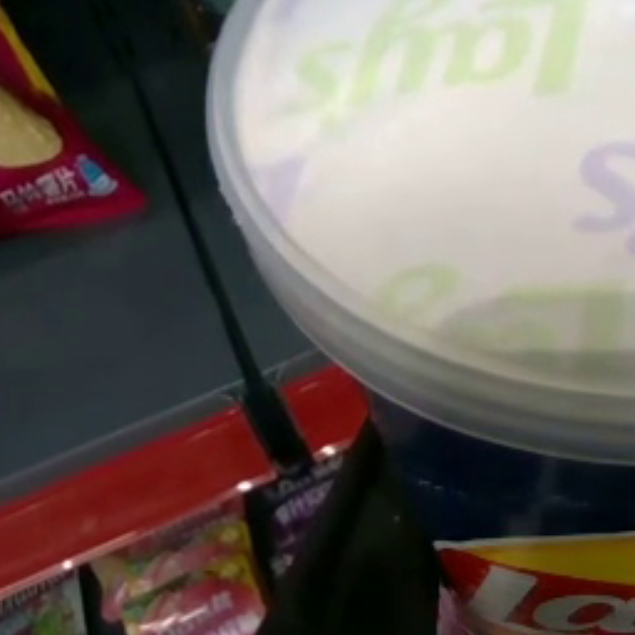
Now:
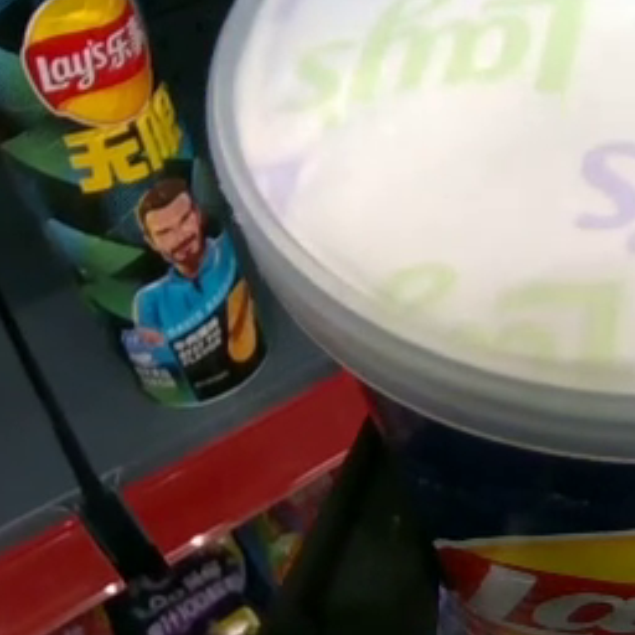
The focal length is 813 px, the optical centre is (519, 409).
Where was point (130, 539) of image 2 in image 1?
[284, 430]
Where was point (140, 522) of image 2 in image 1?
[293, 417]
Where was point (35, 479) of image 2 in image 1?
[205, 367]
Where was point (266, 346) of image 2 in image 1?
hidden
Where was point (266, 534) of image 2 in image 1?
hidden
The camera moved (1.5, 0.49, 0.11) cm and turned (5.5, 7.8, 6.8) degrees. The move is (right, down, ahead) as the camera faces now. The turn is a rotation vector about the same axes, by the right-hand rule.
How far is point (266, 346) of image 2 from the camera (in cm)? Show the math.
Match in image 1: hidden, so can't triangulate
Depth by eye ≈ 37.8 cm
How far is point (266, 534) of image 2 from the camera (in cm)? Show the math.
Match in image 1: hidden, so can't triangulate
Depth by eye ≈ 74.2 cm
